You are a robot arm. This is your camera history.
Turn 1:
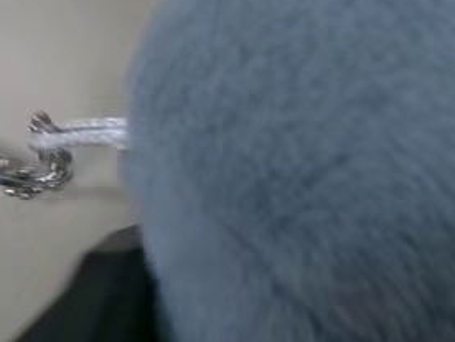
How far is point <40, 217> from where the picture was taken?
4.8in
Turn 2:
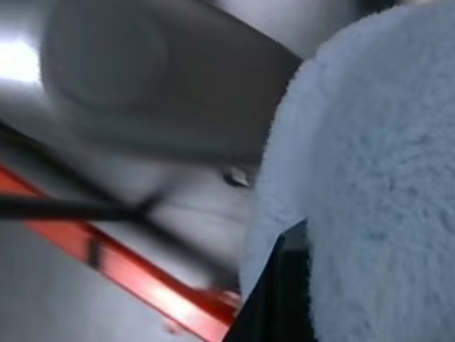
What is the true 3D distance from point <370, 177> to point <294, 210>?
1.1in
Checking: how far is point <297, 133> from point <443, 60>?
1.4in
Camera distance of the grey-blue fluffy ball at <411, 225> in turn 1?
2.3in
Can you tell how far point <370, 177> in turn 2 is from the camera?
2.6in
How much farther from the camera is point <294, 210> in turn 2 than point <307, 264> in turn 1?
1.2in
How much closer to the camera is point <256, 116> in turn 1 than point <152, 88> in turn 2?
10.8in
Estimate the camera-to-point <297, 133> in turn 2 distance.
3.9in
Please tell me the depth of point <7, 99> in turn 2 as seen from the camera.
12.1in
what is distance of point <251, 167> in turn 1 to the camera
2.6in
